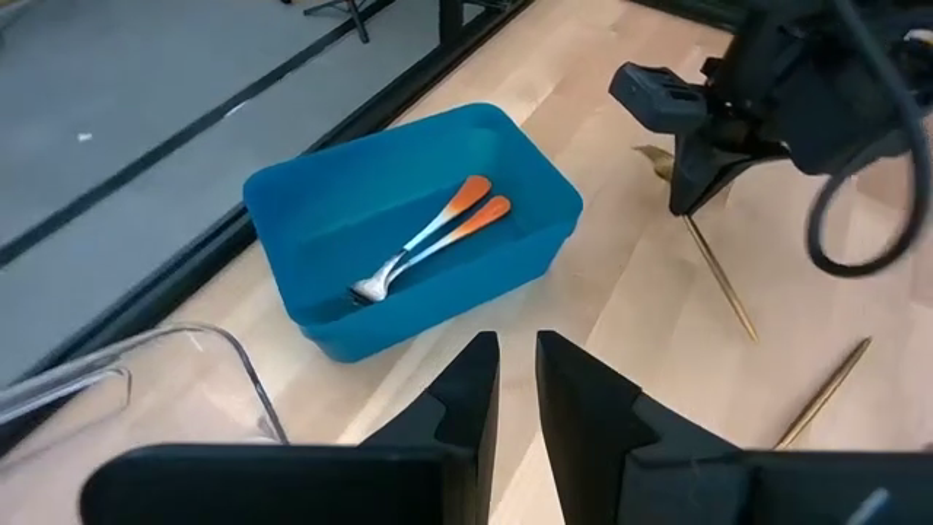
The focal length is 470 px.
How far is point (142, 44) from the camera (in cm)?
194.2
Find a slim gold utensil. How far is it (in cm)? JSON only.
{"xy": [814, 406], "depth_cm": 28.9}
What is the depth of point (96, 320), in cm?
28.5
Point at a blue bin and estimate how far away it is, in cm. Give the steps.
Pixel: (341, 203)
Endpoints: (386, 131), (456, 313)
Size in the image = √((456 − 386)² + (313 − 131)²) = 195 px
Actual size ≈ 13.4 cm
Distance from the camera = focal length × actual size / size in the image = 470 × 13.4 / 195 = 32.3 cm
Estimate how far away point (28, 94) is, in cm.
172.3
